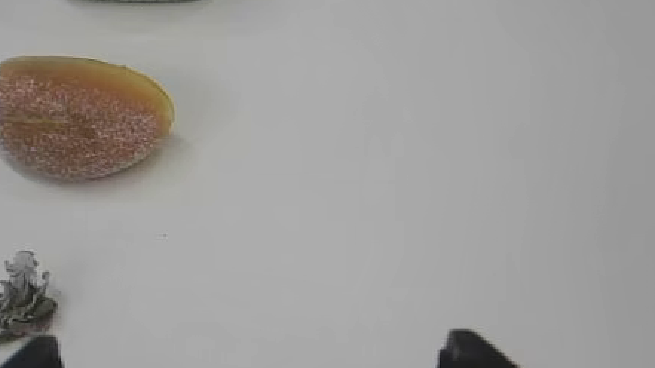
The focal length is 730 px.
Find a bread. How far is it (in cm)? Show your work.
Location: (73, 115)
Opposite edges: (75, 58), (75, 183)
Size in the image = 183 - 58 = 125 px
True size ≈ 7.0 cm
Depth = focal length * true size / size in the image = 730 * 7.0 / 125 = 40.9 cm
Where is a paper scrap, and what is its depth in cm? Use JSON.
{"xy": [17, 299], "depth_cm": 35.9}
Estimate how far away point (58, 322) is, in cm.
37.4
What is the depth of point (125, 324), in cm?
37.4
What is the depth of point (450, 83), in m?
0.479
